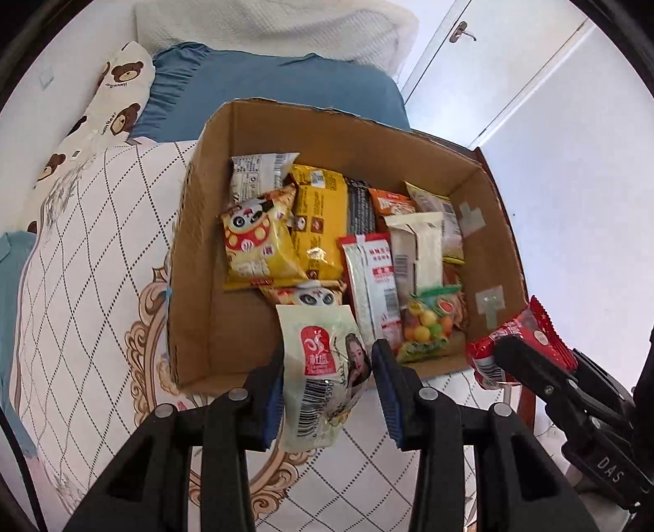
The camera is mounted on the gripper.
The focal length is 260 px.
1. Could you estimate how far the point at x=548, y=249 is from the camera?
Depth: 121.7 centimeters.
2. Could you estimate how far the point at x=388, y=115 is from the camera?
Depth: 93.5 centimeters.
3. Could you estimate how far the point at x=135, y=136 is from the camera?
Depth: 66.2 centimeters.
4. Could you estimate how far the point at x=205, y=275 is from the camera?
Depth: 20.5 centimeters.
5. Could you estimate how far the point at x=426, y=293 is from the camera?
Depth: 25.2 centimeters.
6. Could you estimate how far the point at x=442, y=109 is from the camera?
Depth: 143.0 centimeters.
